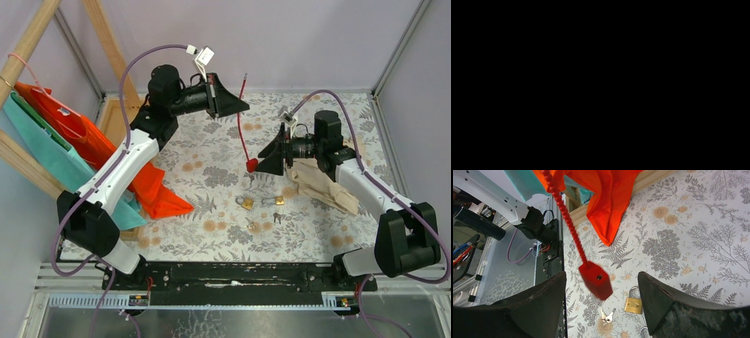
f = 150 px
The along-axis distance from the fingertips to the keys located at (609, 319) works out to 31 mm.
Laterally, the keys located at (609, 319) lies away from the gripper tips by 16 mm right.
